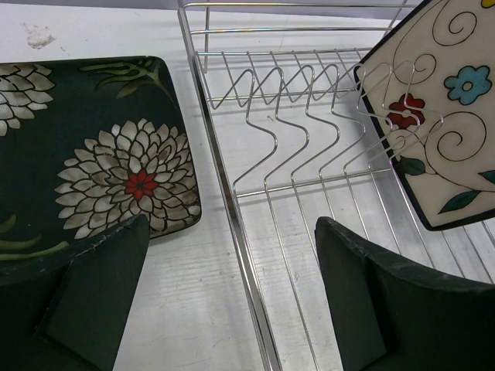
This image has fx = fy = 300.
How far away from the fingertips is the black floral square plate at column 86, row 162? Around 20 centimetres to the black floral square plate at column 86, row 162.
